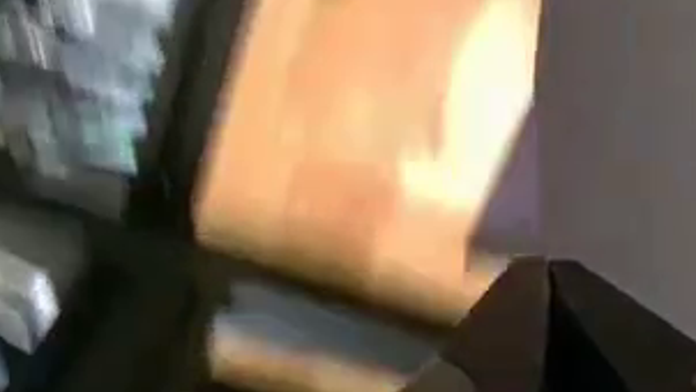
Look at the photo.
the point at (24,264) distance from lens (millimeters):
214
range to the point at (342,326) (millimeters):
229
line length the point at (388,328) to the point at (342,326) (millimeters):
14
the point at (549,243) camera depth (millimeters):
227
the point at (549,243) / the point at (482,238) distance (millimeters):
21
